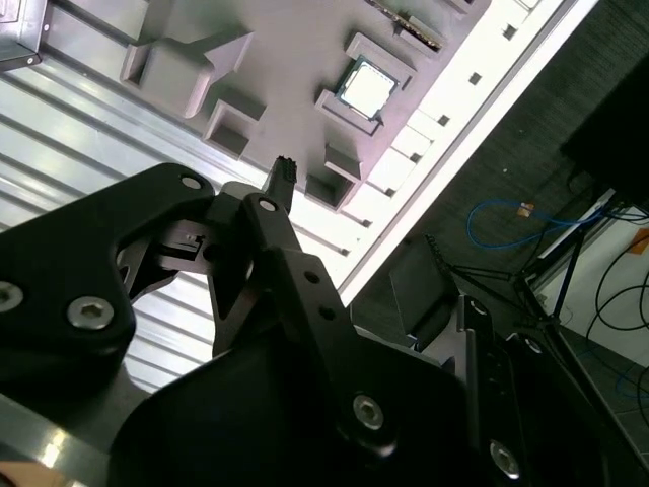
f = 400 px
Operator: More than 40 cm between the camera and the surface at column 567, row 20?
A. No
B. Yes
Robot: A.
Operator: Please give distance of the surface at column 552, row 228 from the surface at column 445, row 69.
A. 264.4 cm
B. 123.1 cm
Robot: B.
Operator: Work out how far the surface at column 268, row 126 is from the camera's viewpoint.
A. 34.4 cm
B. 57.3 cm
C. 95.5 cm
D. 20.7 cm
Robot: A.
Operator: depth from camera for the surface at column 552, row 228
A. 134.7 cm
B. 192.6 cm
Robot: A.
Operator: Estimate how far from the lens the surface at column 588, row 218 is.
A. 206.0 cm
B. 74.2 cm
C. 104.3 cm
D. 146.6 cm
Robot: C.
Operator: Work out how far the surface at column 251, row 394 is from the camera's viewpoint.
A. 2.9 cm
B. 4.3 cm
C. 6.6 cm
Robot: C.
